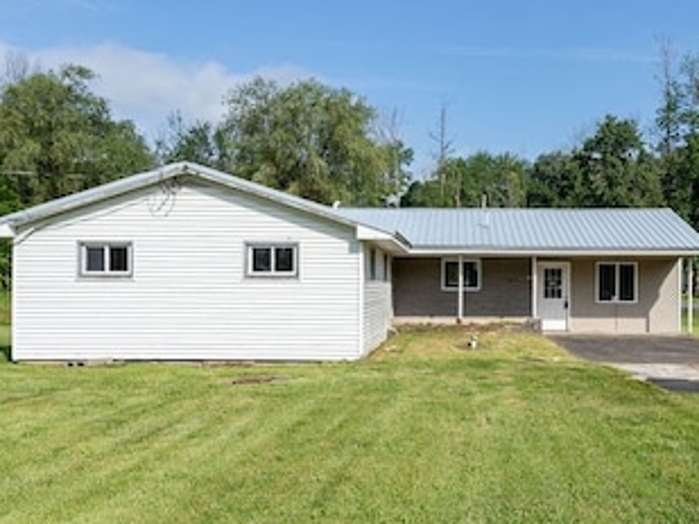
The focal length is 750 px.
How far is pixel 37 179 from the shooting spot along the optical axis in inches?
1641

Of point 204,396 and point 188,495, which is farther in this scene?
point 204,396

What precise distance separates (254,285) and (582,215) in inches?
510

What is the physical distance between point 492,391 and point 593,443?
3.34 meters

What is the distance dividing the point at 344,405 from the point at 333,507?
4.07 m

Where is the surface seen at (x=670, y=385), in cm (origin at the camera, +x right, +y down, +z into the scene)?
(459, 176, 1006)

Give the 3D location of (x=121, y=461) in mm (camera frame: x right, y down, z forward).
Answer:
(-1890, 1704, 6672)

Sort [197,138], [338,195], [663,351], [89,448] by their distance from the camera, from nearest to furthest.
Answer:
1. [89,448]
2. [663,351]
3. [338,195]
4. [197,138]

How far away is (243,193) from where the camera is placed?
48.7 feet

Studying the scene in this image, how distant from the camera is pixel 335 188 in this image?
44.7 meters

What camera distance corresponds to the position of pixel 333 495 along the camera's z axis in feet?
17.6

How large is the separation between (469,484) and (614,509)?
1.15 meters

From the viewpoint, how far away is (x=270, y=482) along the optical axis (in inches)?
230

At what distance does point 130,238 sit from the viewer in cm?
1506

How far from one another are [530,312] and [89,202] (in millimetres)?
12225

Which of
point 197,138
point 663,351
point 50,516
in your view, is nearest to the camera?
point 50,516

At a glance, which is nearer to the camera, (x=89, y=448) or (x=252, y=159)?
(x=89, y=448)

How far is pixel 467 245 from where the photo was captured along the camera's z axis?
20507 millimetres

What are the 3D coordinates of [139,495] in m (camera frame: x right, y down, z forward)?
(-1.47, 1.69, 5.62)

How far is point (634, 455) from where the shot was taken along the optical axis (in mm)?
6070

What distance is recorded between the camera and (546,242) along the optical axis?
20474mm

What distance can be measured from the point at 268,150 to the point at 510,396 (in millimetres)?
37684
